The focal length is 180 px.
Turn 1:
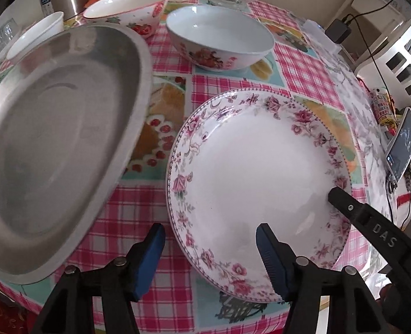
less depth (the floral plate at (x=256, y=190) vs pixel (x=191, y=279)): pixel (x=191, y=279)
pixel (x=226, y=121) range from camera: 15.5 centimeters
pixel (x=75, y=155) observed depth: 10.8 centimeters
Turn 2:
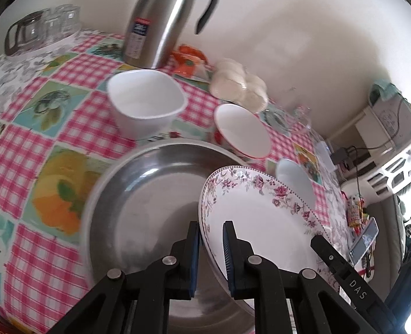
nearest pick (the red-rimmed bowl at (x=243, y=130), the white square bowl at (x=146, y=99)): the white square bowl
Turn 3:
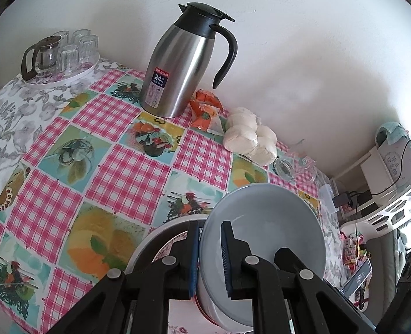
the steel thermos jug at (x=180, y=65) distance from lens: 31.3 centimeters
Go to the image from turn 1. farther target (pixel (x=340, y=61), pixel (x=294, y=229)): pixel (x=340, y=61)
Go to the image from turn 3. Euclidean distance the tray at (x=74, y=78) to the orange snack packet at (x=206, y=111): 37.9 centimeters
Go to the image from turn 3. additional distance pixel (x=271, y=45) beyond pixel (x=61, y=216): 19.9 centimeters
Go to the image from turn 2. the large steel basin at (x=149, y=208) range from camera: 17.8 centimeters
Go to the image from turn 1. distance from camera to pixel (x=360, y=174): 18.6 centimeters
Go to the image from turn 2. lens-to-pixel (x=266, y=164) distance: 35.5 centimeters
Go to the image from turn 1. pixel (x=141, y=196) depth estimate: 13.2 centimeters
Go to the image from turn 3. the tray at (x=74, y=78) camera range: 34.2 centimeters
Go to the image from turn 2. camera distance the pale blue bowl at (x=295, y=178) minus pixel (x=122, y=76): 10.0 centimeters
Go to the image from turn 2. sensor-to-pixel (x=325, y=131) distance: 68.3 centimeters
